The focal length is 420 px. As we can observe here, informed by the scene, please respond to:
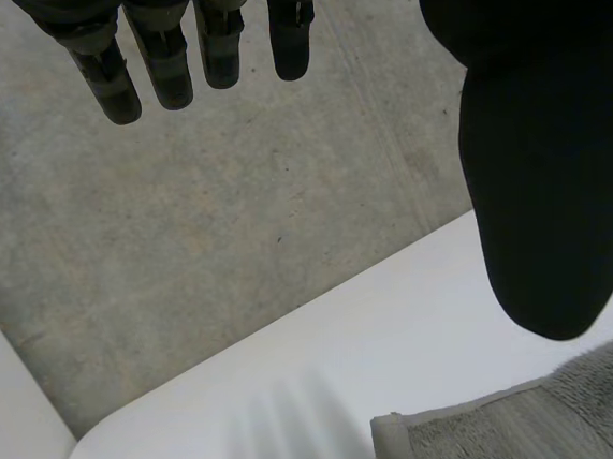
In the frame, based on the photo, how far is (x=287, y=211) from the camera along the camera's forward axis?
1.929ft

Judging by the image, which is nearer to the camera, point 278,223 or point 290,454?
point 290,454

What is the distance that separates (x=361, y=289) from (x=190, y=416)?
26.1 cm

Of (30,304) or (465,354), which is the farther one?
(30,304)

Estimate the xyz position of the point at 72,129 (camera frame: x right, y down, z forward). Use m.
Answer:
(-0.289, -0.124, 0.519)

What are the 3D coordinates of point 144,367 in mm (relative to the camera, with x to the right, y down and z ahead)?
(-218, 186, 560)

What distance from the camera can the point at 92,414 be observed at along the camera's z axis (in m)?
0.548

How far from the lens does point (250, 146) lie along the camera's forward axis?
57.0cm

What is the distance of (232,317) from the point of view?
0.582 metres

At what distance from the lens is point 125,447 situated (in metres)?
0.448

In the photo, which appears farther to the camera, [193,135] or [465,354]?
[193,135]

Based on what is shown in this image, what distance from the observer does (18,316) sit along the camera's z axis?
1.715 feet

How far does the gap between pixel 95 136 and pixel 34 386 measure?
0.318m

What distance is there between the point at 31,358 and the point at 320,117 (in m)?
0.493

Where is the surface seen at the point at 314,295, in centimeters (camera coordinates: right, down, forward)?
(1.1, 9.5, 60.4)

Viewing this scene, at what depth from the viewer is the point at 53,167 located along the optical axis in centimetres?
51.8

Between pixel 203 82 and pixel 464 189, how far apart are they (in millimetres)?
410

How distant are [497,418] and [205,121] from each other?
473 millimetres

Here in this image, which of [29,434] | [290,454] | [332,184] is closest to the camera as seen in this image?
[290,454]

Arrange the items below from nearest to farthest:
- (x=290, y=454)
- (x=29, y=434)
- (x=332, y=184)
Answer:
(x=290, y=454)
(x=29, y=434)
(x=332, y=184)

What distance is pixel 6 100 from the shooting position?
19.70 inches

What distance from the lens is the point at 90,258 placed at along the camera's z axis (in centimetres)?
53.6

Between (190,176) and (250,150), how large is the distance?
8.7 cm
